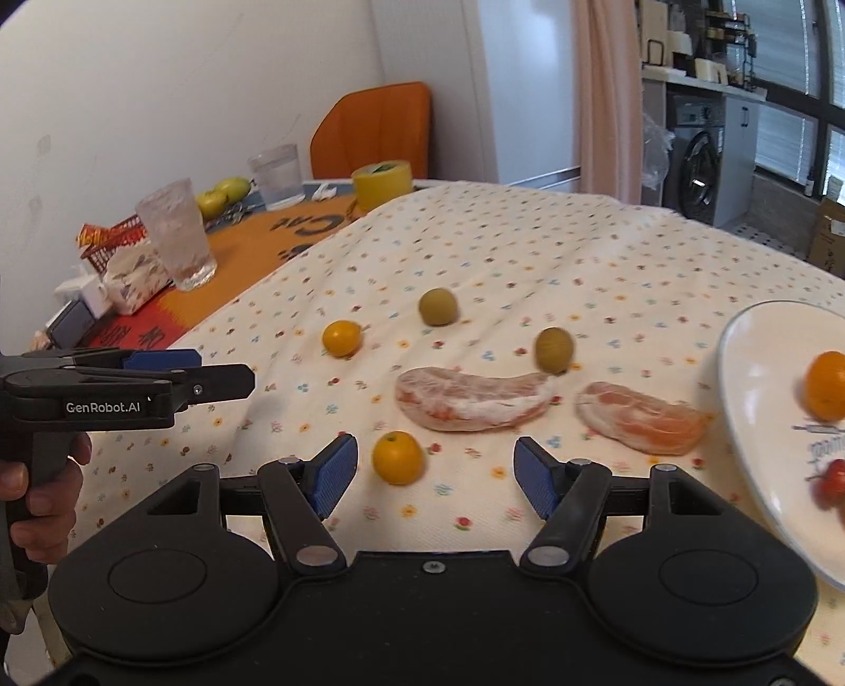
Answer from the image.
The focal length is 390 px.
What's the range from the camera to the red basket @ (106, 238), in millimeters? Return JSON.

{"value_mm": 482}

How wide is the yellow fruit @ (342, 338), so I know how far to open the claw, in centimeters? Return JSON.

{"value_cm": 2.9}

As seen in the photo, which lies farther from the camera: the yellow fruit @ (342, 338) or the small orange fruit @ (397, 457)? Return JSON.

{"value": "yellow fruit"}

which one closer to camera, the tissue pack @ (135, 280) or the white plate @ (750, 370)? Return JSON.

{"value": "white plate"}

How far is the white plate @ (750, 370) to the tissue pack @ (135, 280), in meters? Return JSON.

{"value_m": 0.607}

